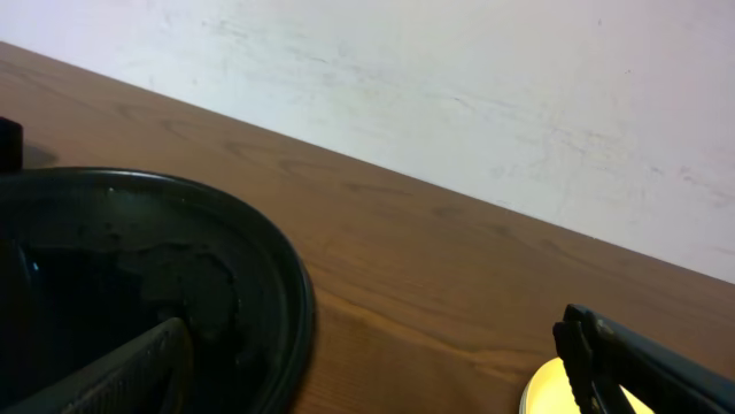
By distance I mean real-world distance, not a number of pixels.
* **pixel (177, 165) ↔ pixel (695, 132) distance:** 69 cm.
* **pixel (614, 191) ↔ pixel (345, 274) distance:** 44 cm.
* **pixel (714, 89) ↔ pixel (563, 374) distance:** 43 cm.
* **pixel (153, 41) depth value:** 61 cm.
